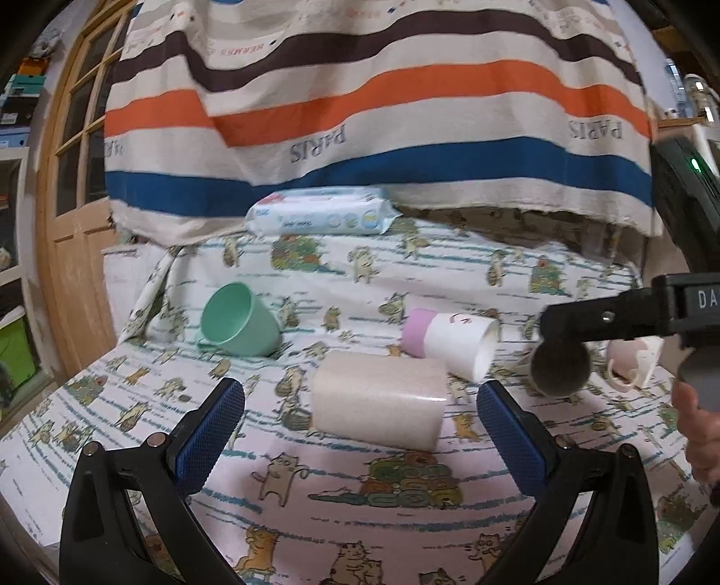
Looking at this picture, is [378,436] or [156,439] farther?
[378,436]

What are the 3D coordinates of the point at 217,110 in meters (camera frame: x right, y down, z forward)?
(-0.226, -0.306, 0.323)

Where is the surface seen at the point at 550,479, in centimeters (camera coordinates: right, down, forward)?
(5.2, 4.9, 5.0)

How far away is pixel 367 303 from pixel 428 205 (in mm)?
195

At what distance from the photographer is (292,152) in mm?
416

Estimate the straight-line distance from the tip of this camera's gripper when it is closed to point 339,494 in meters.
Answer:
0.110

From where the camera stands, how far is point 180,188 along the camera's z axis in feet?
1.095

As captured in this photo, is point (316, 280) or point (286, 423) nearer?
point (286, 423)

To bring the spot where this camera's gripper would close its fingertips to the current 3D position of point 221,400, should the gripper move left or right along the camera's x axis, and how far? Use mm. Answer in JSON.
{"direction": "left", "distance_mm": 50}

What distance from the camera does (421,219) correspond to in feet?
1.595

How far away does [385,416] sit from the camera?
0.193 meters

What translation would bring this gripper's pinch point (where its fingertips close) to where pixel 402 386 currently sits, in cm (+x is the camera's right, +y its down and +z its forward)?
(3.2, 2.8, 6.4)

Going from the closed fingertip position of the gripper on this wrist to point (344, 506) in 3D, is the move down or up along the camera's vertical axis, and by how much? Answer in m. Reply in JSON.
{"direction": "down", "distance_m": 0.108}

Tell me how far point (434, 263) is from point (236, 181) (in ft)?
1.110

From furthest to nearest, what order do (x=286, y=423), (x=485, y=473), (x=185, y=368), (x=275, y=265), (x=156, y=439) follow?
(x=275, y=265) > (x=185, y=368) > (x=286, y=423) > (x=485, y=473) > (x=156, y=439)

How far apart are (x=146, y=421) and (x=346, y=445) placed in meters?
0.204

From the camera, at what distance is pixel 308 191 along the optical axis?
0.412m

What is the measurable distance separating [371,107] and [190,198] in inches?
12.54

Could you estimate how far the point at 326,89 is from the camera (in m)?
0.367

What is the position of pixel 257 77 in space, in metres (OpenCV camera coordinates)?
(-0.160, -0.352, 0.309)

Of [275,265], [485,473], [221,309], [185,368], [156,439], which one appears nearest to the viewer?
[156,439]

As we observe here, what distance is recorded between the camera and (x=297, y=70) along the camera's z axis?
0.316m

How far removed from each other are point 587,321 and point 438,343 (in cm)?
22.3

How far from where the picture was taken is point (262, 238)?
0.379 m

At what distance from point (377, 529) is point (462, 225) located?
49.1cm

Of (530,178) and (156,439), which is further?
(530,178)

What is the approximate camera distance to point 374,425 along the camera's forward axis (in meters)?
0.198
